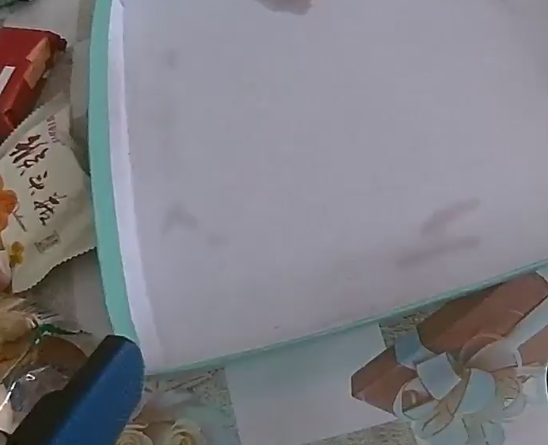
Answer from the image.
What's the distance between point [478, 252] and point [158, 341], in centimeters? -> It's about 14.3 cm.
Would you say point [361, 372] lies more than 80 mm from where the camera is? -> yes
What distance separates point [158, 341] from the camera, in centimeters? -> Point [158, 341] sits about 20.2 cm away.
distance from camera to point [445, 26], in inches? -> Estimated at 9.5 in.
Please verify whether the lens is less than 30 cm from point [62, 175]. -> yes
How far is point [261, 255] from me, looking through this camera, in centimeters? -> The depth is 21.0 cm.
